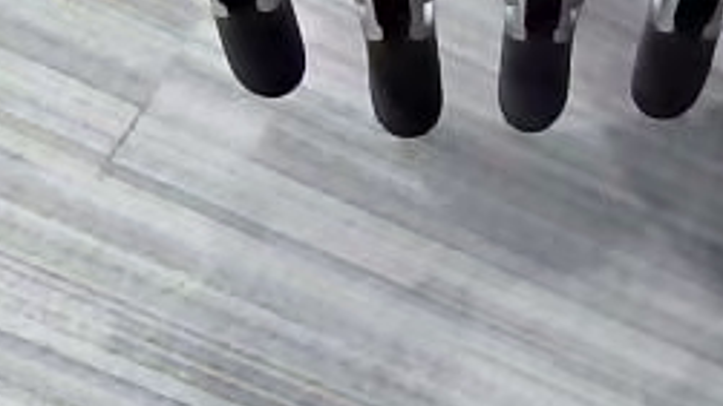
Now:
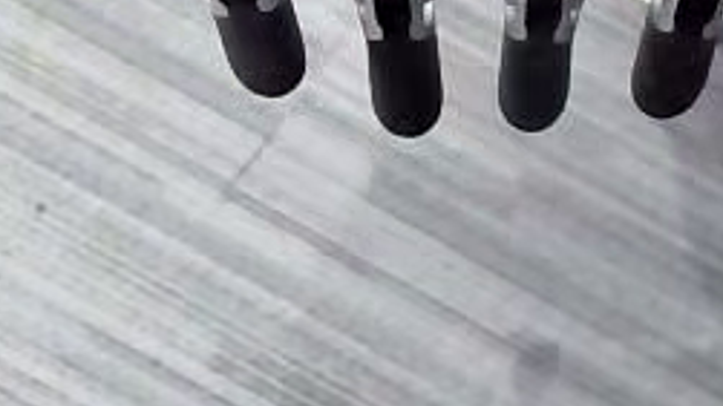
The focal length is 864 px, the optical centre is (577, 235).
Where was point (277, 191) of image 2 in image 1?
[158, 161]
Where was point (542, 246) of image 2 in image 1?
[444, 196]
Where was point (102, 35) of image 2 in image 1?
out of view
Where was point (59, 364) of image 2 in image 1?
out of view
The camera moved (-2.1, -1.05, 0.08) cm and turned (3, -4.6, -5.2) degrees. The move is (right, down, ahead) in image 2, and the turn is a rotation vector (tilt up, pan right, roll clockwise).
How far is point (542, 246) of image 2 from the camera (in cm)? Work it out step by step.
Match in image 1: (444, 196)
Lens distortion: small
Corrected for the turn = (444, 196) rotated by (-3, 4.6, 5.2) degrees = (516, 233)
Disparity in x = 516 - 542 = -26 px
Pixels from centre = 516 - 577 = -61 px
Depth = (focal length × move right - pixels from centre × move ahead) / disparity = (864 × (-2.1) - (-61) × 0.08) / (-26) = (-1814.4 - (-4.88)) / (-26) = -1809.52 / (-26) = 69.6 cm
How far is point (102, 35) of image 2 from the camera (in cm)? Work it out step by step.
Match in image 1: out of view, so can't triangulate
Depth ≈ 67.4 cm
